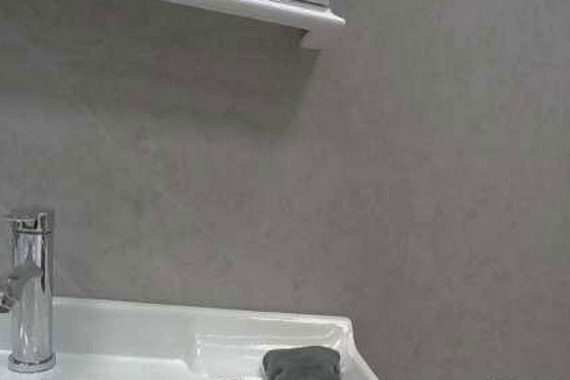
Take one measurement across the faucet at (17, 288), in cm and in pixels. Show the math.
Real span ≈ 19.2 cm
Endpoints: (17, 210), (18, 371)
Apparent span = √((18 − 17)² + (371 − 210)²) = 161 px
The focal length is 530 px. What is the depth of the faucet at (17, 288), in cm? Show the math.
Depth = focal length × real span / apparent span = 530 × 19.2 / 161 = 63.2 cm
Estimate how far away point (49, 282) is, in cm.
62.1
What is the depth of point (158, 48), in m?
0.667
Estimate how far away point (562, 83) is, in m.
0.807
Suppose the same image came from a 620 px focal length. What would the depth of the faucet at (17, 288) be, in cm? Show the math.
Depth = focal length × real span / apparent span = 620 × 19.2 / 161 = 73.9 cm
